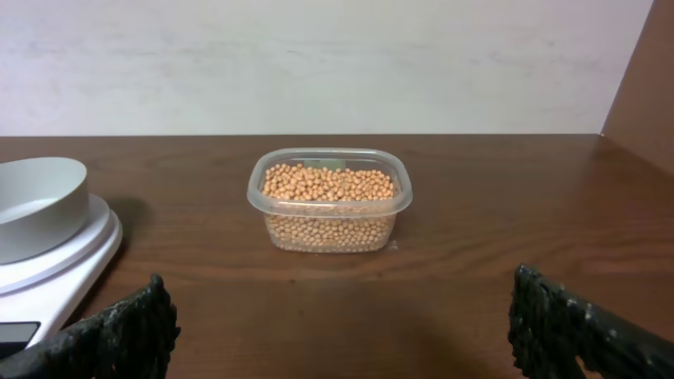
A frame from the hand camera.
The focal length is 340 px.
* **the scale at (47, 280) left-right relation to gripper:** Left.
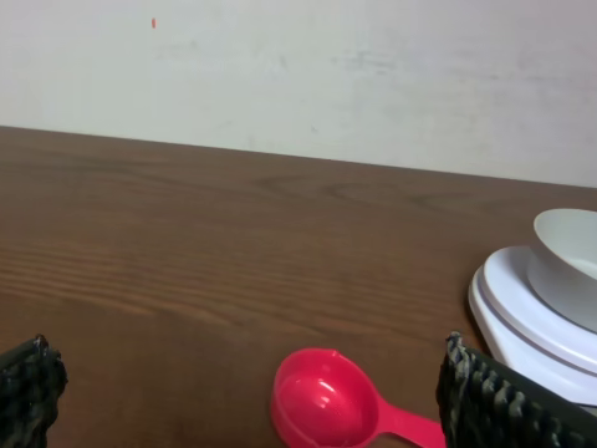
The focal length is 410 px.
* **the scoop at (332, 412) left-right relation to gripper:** Right.
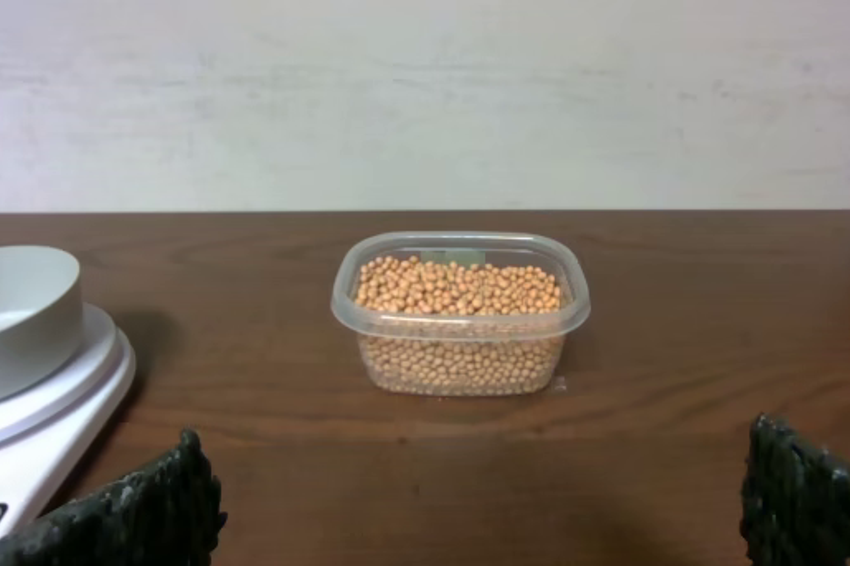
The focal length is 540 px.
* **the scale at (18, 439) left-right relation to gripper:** Left.
